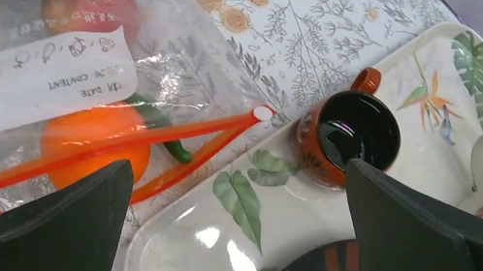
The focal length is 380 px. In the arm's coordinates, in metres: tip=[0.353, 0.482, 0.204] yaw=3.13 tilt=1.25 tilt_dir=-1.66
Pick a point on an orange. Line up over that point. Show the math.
Orange: at (67, 135)
Spot straight below the gripper: (194, 218)
Gap right in the picture ≈ -0.092 m
Gap up in the picture ≈ 0.043 m
Picture right, in the arm's axes = (cos(yaw), sin(yaw)) = (cos(3.13), sin(3.13)) = (-1.000, 0.012)
Picture up, in the arm's axes = (-sin(yaw), cos(yaw)) = (-0.012, -1.000)
Move = gap right × picture right + gap up × picture up = -0.092 × (-1.000, 0.012) + 0.043 × (-0.012, -1.000) = (0.091, -0.044) m
Target = tip + move = (0.353, 0.482) + (0.091, -0.044) = (0.444, 0.438) m
Length of the move = √(0.091² + (-0.044)²) = 0.101 m
Lined up already (within 0.02 m)? 0.101 ≥ 0.02, so no
